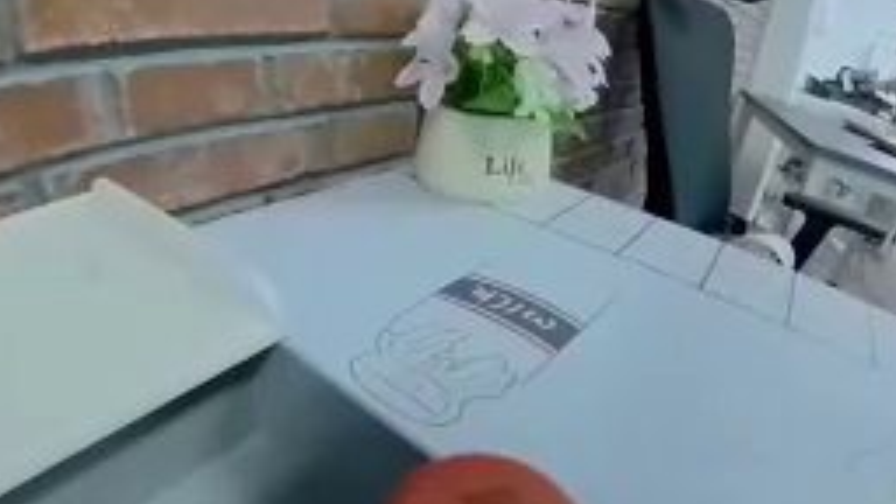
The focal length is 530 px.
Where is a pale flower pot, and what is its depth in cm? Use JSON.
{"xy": [467, 159], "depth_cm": 44.2}
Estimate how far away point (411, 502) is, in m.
0.075
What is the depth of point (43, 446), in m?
0.112
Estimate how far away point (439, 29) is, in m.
0.376
